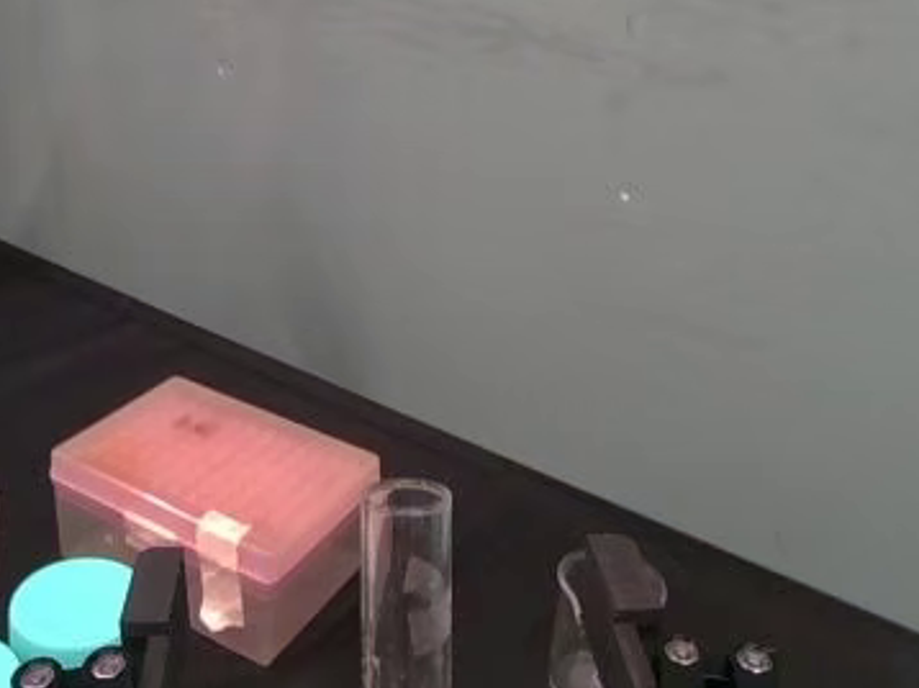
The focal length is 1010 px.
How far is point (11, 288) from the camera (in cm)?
69.0
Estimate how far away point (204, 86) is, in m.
0.987
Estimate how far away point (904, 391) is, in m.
0.667
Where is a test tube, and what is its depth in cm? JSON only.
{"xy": [406, 512], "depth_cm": 19.9}
